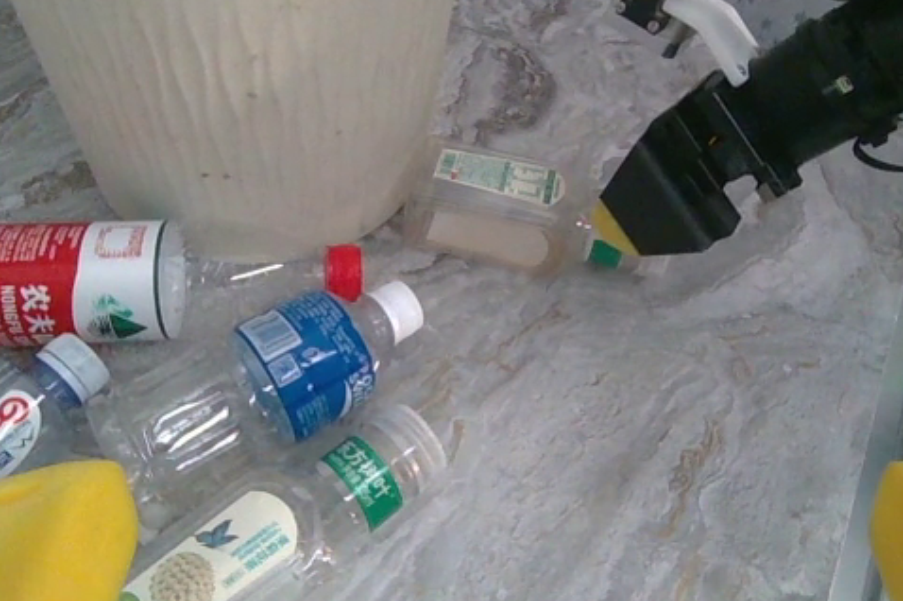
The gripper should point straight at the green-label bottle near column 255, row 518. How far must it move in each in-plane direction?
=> Left by 3.8 inches, down by 6.2 inches.
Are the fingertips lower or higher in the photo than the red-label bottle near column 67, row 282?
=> Lower.
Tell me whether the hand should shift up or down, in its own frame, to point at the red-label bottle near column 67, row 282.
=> Down.
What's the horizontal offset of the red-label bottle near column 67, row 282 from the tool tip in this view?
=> Left by 8.2 inches.
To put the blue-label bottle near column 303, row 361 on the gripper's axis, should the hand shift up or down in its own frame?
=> Down.
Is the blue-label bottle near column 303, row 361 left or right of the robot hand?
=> Left.
